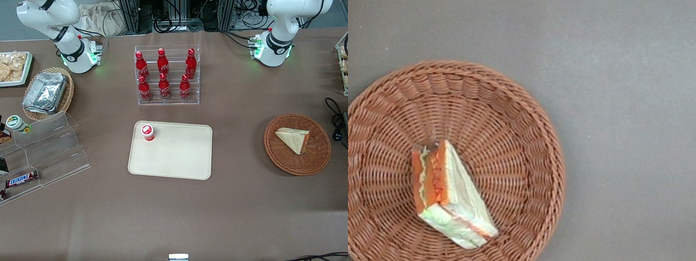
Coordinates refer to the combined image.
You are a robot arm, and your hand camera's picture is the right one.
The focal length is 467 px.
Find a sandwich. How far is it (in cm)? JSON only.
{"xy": [448, 195], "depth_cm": 48.8}
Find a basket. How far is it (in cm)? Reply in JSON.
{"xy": [366, 134], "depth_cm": 58.5}
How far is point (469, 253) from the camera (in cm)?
61.2
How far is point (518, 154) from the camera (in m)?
0.599
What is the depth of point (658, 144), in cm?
61.8
